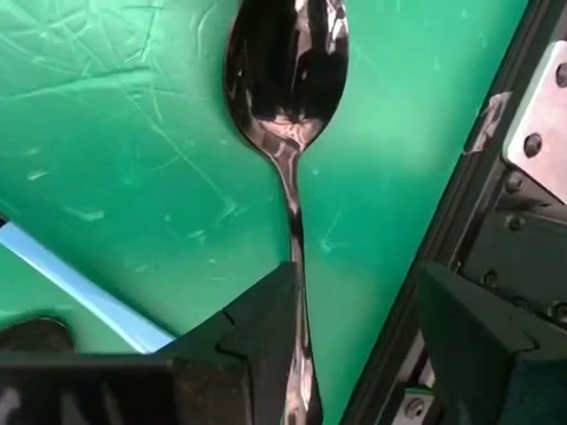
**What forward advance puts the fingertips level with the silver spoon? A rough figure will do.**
Roughly 3 centimetres.

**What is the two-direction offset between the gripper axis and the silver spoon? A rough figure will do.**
The move is 2 centimetres left and 6 centimetres up.

